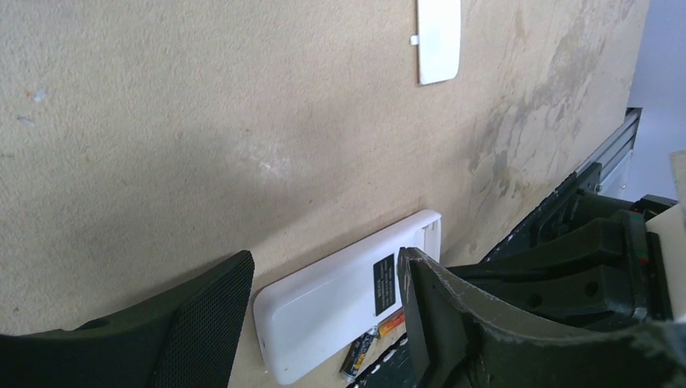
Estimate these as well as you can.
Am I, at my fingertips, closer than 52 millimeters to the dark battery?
no
